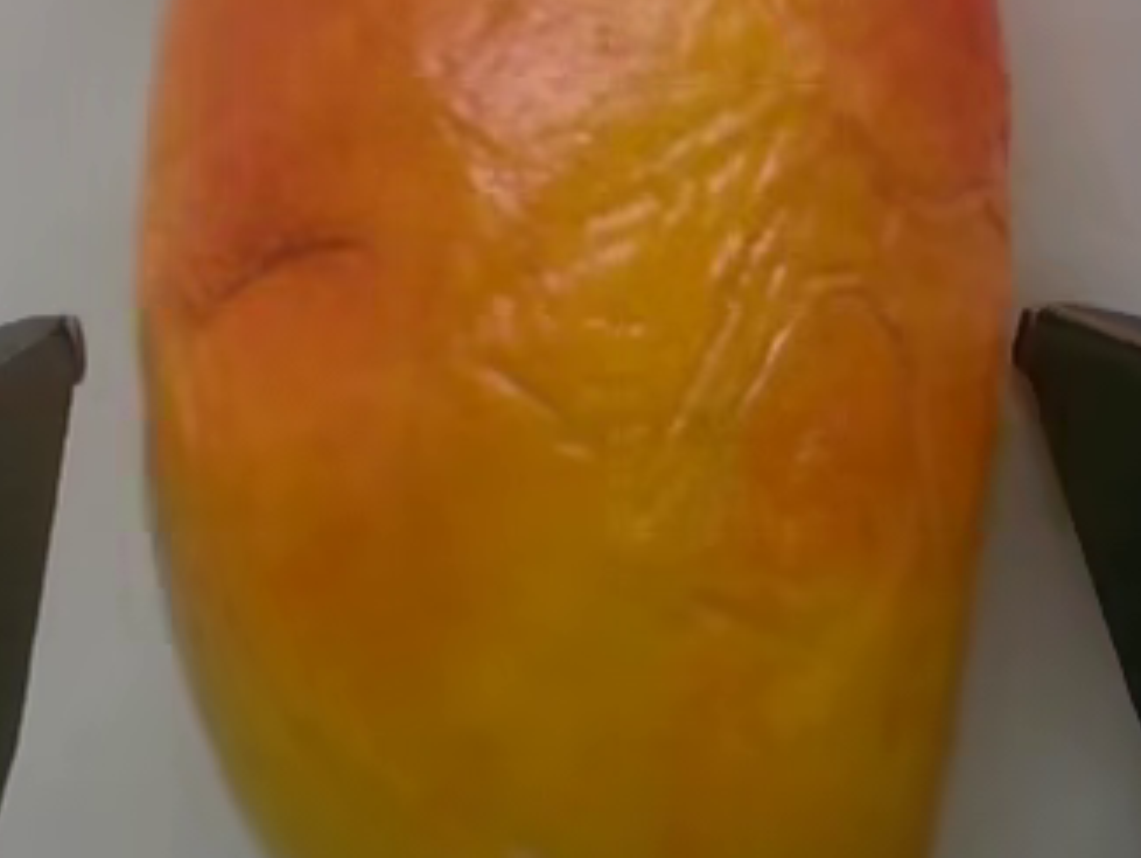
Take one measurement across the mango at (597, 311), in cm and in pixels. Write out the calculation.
True size: about 5.2 cm
Edge pixels: (141, 311), (1006, 311)
Apparent size = 1006 - 141 = 865 px
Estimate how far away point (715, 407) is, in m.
0.067
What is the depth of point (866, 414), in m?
0.071
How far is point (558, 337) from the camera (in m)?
0.069
